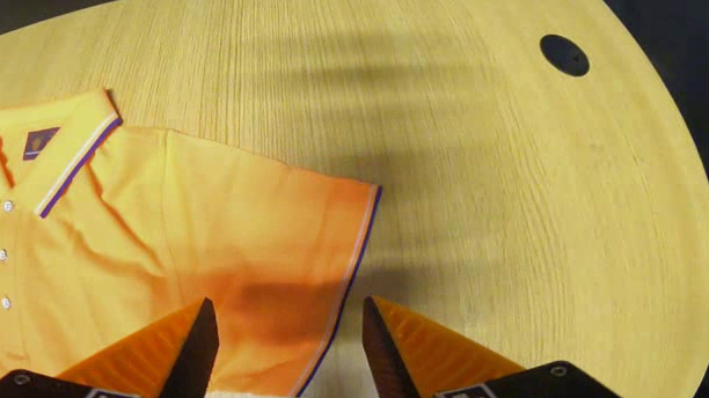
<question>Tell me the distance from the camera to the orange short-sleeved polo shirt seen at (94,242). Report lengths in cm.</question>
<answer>Depth: 19.3 cm.</answer>
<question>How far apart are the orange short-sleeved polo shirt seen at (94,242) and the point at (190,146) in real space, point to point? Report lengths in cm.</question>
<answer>Approximately 9.8 cm.</answer>
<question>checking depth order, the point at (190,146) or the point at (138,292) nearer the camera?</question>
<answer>The nearer one is the point at (138,292).</answer>
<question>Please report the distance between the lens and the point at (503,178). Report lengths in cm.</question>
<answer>Approximately 24.1 cm.</answer>
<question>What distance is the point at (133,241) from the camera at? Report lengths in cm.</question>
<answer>19.8 cm, roughly.</answer>
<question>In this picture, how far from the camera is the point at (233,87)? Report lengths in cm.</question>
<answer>The depth is 25.1 cm.</answer>
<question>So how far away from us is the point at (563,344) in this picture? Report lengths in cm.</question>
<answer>The camera is 20.6 cm from the point at (563,344).</answer>
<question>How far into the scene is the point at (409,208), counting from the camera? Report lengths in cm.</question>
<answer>The depth is 23.0 cm.</answer>
